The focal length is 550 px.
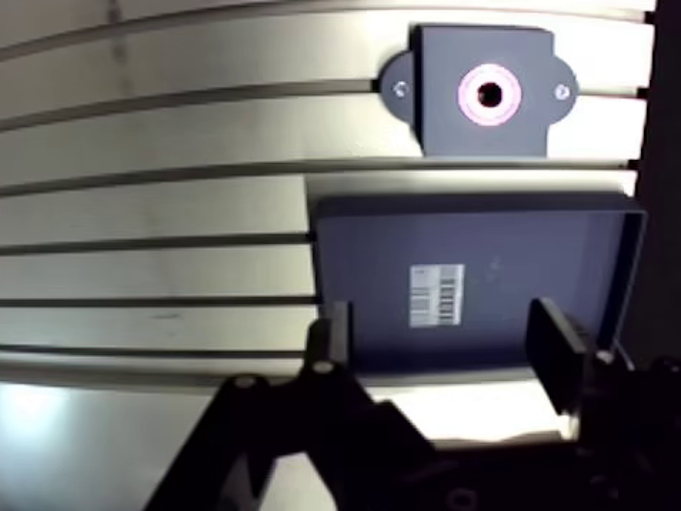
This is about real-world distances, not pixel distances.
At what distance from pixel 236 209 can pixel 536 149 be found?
19.0cm

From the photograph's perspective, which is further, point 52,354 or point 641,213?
point 52,354

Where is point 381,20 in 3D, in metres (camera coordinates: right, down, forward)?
(0.023, -0.132, 0.289)

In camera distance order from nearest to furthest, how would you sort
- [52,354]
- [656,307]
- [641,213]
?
[641,213]
[52,354]
[656,307]

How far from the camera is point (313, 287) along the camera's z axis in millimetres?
380

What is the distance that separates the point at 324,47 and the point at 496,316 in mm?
218

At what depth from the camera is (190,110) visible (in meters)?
0.319

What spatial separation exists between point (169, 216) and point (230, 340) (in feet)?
0.359

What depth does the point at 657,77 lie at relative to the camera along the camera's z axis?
116.2cm

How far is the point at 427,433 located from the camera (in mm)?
444

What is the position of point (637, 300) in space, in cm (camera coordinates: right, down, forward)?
(90.9, 13.6, 150.0)

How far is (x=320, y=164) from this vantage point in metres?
0.340

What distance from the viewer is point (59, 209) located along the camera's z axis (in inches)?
13.97

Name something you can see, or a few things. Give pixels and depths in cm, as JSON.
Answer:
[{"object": "barcode label", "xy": [437, 294], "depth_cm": 37.2}, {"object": "slotted table", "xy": [102, 174], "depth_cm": 34.6}, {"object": "shallow dark blue tray", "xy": [560, 274], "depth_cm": 36.1}, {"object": "dark blue housing", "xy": [486, 93], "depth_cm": 28.9}]

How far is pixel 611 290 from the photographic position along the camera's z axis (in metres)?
0.359

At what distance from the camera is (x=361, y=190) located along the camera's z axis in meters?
0.343

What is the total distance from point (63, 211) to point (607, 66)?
0.376 meters

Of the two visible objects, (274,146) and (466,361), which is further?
(466,361)
